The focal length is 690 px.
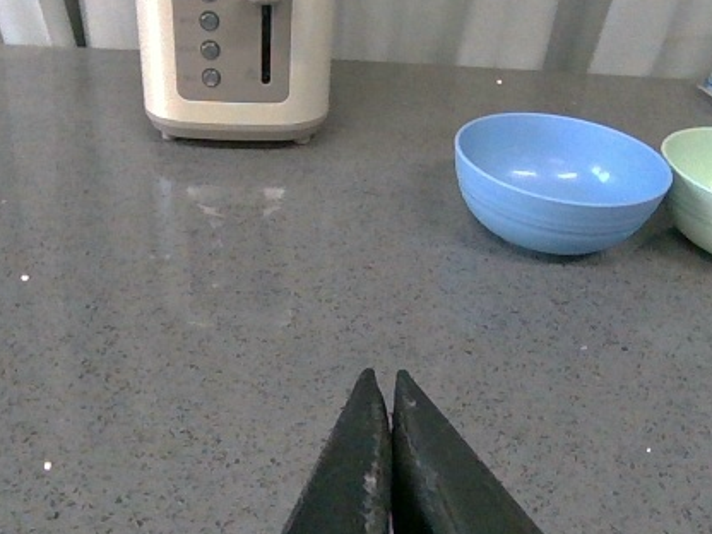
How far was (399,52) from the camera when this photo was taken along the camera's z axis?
0.779 m

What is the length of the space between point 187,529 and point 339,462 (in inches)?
8.13

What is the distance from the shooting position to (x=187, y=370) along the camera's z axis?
33.1cm

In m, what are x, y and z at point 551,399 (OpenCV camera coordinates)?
(0.094, 0.064, 0.336)

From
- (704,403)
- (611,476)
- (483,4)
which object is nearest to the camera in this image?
(611,476)

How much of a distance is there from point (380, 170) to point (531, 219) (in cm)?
16.3

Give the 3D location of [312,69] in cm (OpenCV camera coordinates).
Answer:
(-3.3, -15.0, 51.4)

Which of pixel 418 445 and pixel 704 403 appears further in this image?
pixel 704 403

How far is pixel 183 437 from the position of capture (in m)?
0.296

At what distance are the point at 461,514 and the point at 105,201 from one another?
0.445 metres

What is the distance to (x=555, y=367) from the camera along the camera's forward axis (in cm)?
35.7

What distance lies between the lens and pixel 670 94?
0.746 meters

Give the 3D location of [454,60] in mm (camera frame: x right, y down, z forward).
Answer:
(113, -238, 790)

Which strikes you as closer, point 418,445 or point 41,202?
point 418,445

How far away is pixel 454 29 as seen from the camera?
0.771 m

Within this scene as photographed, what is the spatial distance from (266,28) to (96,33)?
34.7 cm

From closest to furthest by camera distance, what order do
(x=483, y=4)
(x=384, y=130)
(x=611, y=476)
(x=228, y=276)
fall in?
1. (x=611, y=476)
2. (x=228, y=276)
3. (x=384, y=130)
4. (x=483, y=4)

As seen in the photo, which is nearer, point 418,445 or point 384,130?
point 418,445

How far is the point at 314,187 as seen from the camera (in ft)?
1.662

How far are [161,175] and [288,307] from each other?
0.626 ft

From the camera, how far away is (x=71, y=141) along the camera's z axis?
0.549m

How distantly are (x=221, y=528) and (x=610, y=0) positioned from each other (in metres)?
0.713

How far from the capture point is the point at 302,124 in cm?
53.8
